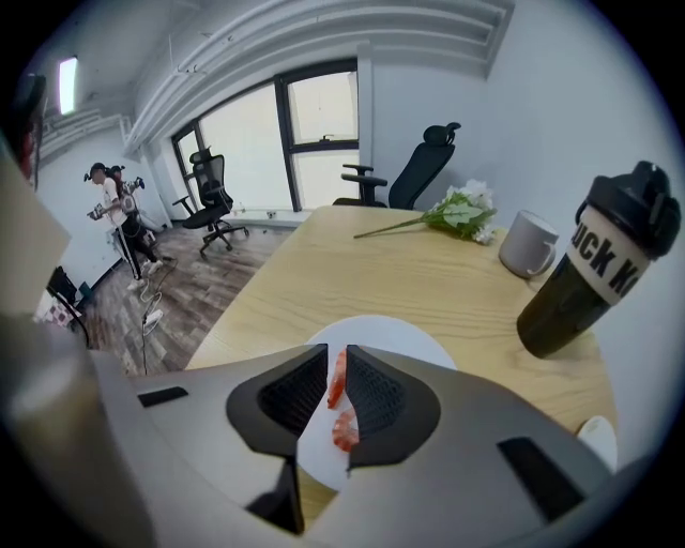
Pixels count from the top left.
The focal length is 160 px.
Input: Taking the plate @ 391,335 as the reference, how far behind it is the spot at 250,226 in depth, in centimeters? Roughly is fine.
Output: 205 centimetres
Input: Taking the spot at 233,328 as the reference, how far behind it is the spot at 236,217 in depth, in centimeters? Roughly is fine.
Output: 205 centimetres
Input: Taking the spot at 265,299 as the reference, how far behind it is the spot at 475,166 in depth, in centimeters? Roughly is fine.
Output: 80 centimetres
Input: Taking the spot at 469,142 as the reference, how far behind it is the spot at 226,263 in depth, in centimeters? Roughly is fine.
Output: 69 centimetres
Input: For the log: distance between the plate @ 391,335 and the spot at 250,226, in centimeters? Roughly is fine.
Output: 256 centimetres
